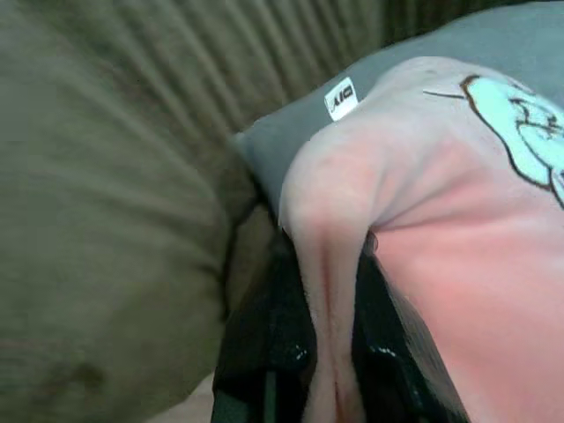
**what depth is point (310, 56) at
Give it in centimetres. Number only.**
47.0

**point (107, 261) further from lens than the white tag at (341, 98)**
No.

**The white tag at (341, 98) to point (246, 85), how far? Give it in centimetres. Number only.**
14.7

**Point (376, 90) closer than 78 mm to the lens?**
No.

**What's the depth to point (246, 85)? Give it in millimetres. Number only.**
419

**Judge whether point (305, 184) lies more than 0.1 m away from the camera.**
No.

